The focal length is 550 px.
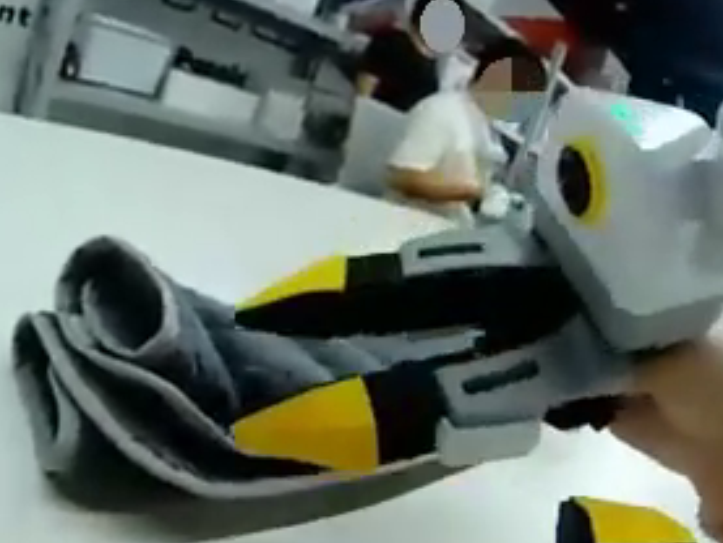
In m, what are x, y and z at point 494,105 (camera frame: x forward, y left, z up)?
(1.741, -0.455, 0.535)

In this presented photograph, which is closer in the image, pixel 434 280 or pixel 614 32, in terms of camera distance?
pixel 434 280

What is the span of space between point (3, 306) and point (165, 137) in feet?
8.196

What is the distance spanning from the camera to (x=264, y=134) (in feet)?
8.124

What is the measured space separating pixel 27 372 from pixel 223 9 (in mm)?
2732

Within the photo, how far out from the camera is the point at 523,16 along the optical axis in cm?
404.9

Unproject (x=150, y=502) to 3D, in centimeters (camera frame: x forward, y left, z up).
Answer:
(19.7, 8.1, -9.4)

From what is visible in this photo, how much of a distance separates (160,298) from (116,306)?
3.4 cm

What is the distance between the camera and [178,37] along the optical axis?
245.0 cm

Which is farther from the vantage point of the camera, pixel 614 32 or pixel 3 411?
pixel 614 32

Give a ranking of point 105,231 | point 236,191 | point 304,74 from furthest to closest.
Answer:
1. point 304,74
2. point 236,191
3. point 105,231

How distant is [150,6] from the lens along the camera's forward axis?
227.7 centimetres

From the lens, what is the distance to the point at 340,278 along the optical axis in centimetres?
21.8

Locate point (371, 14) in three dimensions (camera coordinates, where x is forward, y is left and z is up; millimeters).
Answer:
(2961, -111, 1470)

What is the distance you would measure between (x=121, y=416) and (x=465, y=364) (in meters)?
0.124

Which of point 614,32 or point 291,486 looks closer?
point 291,486

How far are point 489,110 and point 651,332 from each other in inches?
67.09

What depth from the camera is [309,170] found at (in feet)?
9.589

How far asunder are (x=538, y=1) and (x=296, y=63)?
96.24 inches

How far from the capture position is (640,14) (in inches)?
146.26

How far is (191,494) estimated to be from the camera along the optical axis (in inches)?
8.36

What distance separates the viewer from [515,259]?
0.212 meters

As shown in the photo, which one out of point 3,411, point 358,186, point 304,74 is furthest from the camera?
point 304,74
